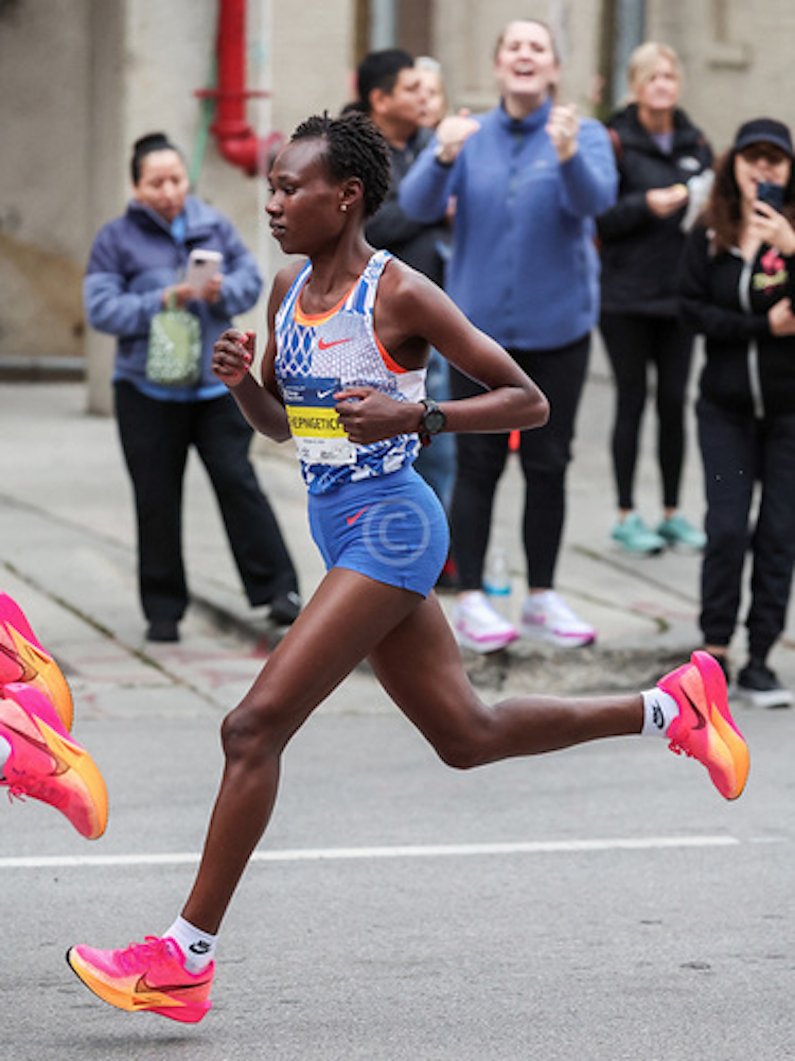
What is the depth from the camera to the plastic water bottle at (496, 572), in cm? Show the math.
Edges: (497, 547), (497, 597)
Actual size parallel to the image plane ≈ 20.5 cm
Size in pixels = 597 − 547 = 50 px
Focal length ≈ 4420 px
Depth = focal length × actual size ÷ size in pixels = 4420 × 20.5 ÷ 50 = 1812.2 cm
